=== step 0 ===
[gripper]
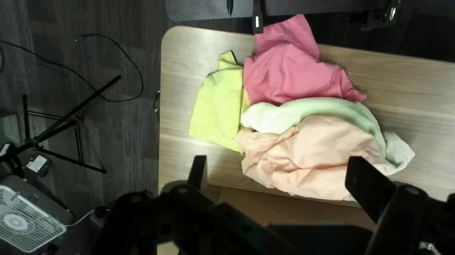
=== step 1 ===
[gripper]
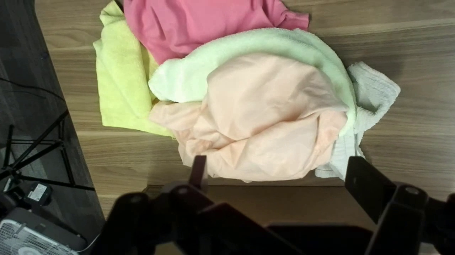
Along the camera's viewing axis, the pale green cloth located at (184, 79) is 0.416 m out.
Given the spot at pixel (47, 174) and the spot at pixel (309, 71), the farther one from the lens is the spot at pixel (47, 174).
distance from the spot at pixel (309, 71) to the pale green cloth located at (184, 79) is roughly 0.196 m
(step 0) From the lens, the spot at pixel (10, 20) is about 1.457 m away.
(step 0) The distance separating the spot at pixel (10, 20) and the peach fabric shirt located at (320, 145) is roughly 1.801 m.
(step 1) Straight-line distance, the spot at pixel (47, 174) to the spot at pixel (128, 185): 1.464 m.
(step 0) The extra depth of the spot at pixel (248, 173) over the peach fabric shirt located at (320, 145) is 0.133 m.
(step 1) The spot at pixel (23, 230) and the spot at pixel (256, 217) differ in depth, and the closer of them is the spot at pixel (256, 217).
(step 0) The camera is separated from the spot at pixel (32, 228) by 1.915 m.
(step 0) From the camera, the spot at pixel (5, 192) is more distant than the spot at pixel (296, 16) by 1.208 m.
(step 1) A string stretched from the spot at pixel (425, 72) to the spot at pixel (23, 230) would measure 2.287 m.
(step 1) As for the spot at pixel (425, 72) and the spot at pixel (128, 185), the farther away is the spot at pixel (128, 185).
